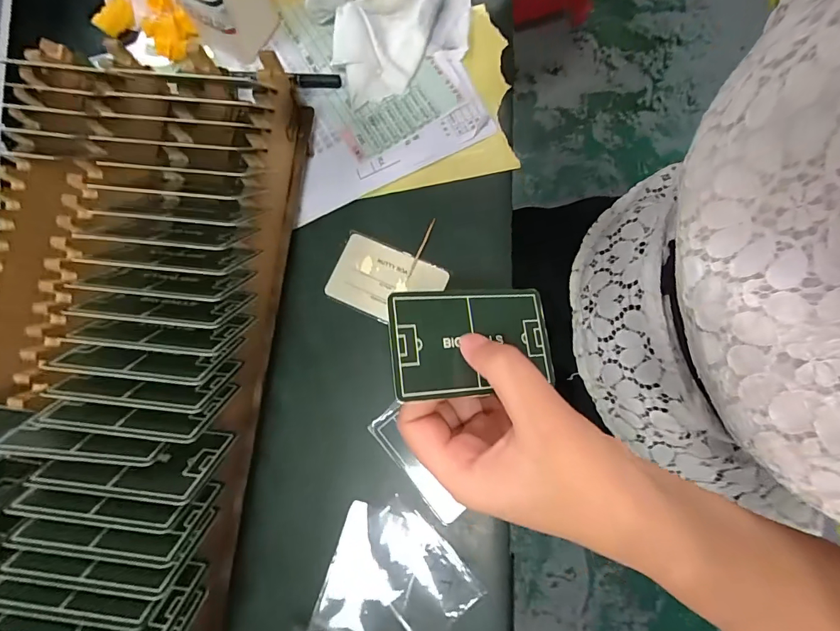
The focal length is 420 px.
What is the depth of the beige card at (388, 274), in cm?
32.7
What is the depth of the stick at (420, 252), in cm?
33.1
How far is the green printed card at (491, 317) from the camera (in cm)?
21.4
